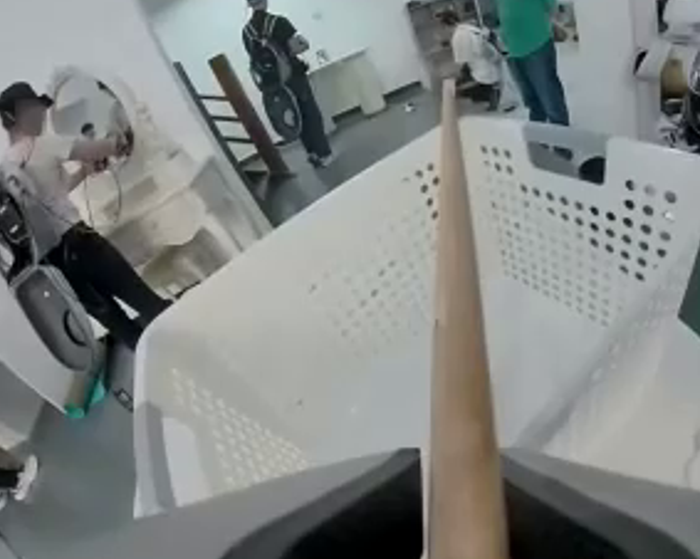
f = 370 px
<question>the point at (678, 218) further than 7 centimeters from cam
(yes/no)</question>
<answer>yes</answer>
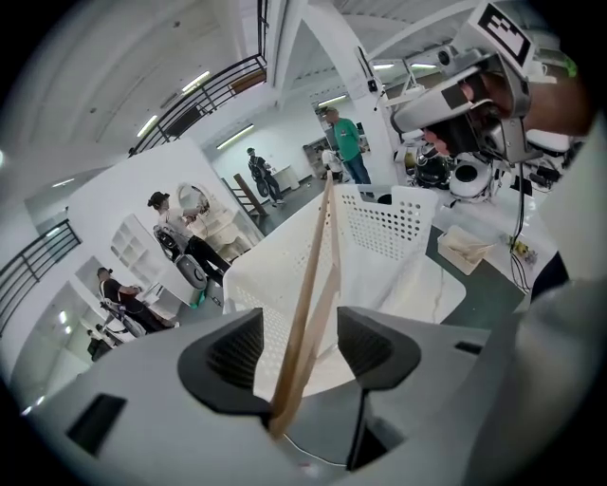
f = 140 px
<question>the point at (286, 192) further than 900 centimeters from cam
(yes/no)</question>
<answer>no</answer>
